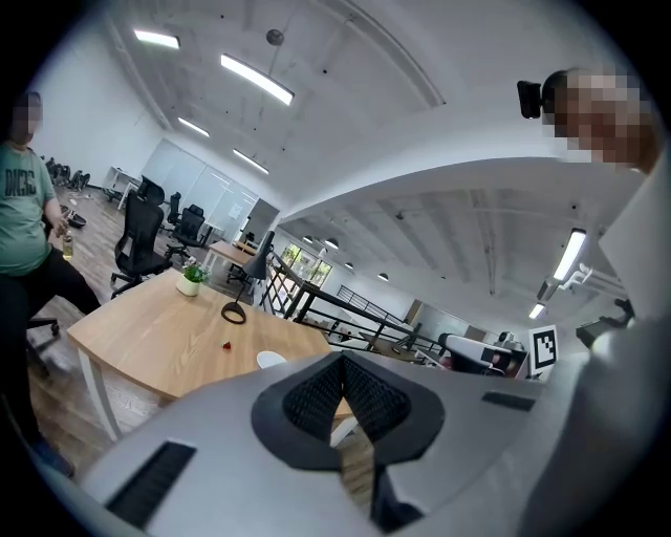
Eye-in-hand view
**Question:** Which of the spot at pixel (x=458, y=195) and the strawberry located at (x=228, y=345) is the camera farther from?
**Answer:** The spot at pixel (x=458, y=195)

**Question:** Which of the spot at pixel (x=298, y=156) and the spot at pixel (x=278, y=399) is the camera farther from?
**Answer:** The spot at pixel (x=298, y=156)

**Question:** Which of the spot at pixel (x=328, y=387) and the spot at pixel (x=207, y=158) is the camera farther from?
**Answer:** The spot at pixel (x=207, y=158)

**Question:** How far does the spot at pixel (x=287, y=328) lie from the point of view of this shot (centimeters)? Round it.
**Answer:** 103 centimeters

